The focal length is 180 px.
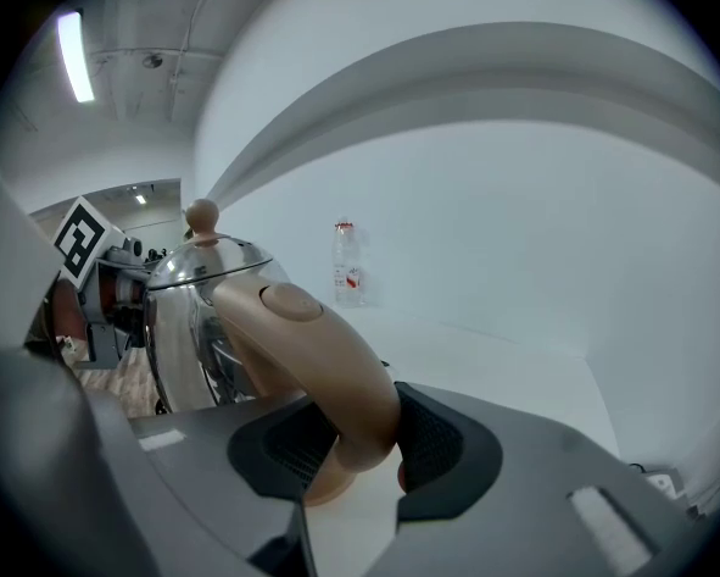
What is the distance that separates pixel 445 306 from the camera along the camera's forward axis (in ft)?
1.551

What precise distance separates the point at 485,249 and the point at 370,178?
38.1 centimetres

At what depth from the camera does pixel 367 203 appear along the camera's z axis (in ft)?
1.785

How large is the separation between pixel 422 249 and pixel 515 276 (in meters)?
0.243

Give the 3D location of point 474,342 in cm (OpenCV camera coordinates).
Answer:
(28.5, 13.3, 40.0)

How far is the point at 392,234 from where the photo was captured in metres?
0.519

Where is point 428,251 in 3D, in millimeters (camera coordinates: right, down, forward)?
(181, -98, 466)

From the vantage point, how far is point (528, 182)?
0.891 feet

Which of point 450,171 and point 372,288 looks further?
point 372,288

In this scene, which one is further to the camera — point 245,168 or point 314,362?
point 245,168

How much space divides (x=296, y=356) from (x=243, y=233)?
151.3 centimetres

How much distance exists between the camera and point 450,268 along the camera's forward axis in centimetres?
43.9

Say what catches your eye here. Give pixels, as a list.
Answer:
- curved handle [322,351]

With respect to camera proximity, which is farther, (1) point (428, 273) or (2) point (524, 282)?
(1) point (428, 273)

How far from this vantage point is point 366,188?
20.97 inches

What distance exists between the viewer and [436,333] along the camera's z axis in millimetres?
450

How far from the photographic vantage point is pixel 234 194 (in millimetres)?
1204

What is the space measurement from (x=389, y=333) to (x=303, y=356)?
1.361 feet
